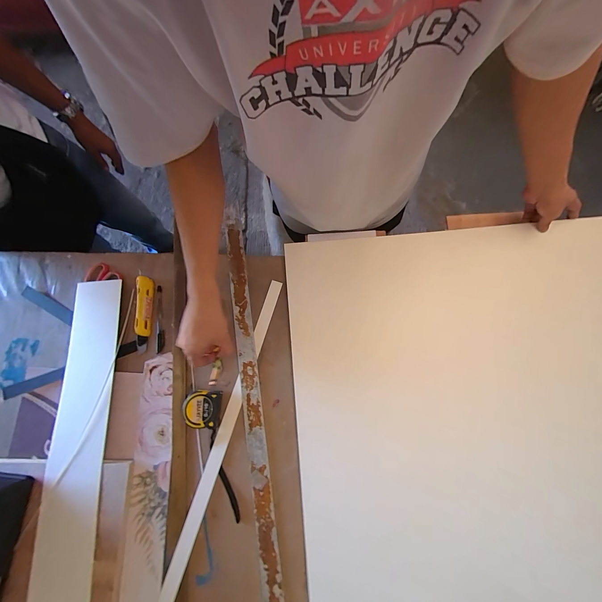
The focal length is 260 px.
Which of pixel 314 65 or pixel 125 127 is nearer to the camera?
pixel 314 65

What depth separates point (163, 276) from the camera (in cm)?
58.6

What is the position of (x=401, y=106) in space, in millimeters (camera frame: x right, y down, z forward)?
(110, -212, 288)

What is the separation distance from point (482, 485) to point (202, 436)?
59.3cm

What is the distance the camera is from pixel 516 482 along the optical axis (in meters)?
0.562

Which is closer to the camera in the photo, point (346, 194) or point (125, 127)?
point (125, 127)

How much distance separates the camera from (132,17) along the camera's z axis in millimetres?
188

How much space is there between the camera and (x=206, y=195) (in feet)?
1.310

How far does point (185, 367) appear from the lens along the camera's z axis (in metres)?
0.539

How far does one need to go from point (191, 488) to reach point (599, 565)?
0.727 metres

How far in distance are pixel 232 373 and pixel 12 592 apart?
0.486 metres

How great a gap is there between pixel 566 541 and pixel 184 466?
71.8 cm

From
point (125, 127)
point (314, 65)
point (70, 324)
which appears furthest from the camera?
point (70, 324)

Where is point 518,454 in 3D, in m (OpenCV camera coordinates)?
(0.485, 0.343, 0.590)

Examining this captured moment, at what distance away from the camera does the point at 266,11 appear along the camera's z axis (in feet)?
0.621

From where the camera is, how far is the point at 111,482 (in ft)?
1.571

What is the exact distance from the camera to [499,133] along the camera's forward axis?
1366 mm

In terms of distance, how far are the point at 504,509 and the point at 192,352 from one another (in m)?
0.685

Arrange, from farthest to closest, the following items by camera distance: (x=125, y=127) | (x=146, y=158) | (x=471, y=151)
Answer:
(x=471, y=151) > (x=146, y=158) > (x=125, y=127)

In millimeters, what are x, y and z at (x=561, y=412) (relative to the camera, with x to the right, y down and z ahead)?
(584, 250, 594)

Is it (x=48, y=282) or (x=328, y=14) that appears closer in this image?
(x=328, y=14)

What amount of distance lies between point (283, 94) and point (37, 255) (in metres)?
0.683

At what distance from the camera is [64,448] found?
49.6cm
